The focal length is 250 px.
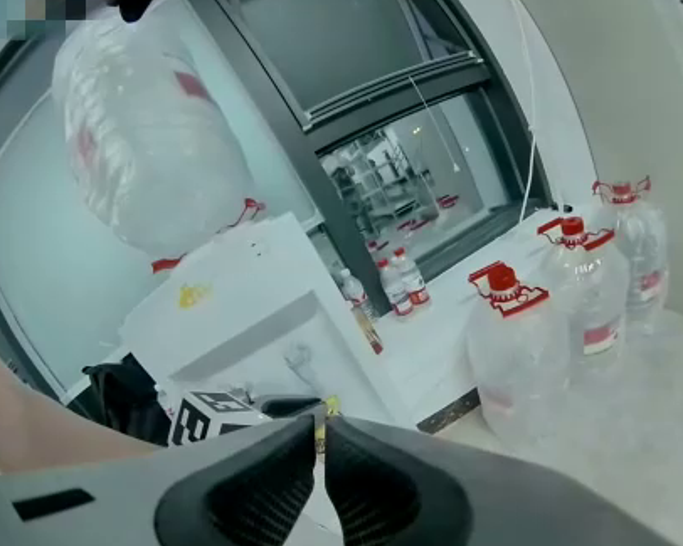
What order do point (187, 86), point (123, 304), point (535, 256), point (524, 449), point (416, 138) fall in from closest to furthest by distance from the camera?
point (187, 86), point (524, 449), point (535, 256), point (123, 304), point (416, 138)

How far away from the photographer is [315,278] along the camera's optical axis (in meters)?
0.321

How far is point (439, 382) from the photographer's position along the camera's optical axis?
29.42 inches

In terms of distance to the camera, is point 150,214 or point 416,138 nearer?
point 150,214

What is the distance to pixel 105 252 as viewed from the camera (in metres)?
0.824

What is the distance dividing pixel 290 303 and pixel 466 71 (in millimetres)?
1235

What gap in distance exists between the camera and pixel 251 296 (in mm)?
303

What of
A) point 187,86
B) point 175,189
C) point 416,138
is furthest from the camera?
point 416,138

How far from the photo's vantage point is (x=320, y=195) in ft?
2.864

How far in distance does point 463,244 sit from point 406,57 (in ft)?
2.907

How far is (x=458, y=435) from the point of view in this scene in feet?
2.470

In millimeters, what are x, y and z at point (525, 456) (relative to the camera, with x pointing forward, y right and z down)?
(564, 562, 533)

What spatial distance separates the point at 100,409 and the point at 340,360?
1.008 meters

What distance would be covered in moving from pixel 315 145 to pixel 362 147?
513 millimetres

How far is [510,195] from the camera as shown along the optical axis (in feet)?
4.070

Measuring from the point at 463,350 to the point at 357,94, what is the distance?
3.057 ft

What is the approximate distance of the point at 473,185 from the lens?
4.778 feet

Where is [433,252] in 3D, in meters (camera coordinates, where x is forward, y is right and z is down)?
(1.152, 0.425, -0.095)

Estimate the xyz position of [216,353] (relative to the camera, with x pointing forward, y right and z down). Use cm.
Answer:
(31.7, -17.4, 11.2)

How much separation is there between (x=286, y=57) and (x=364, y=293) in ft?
3.233

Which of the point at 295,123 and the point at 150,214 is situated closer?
the point at 150,214

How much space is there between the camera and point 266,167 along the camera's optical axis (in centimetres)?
87.3

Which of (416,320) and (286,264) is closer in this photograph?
(286,264)
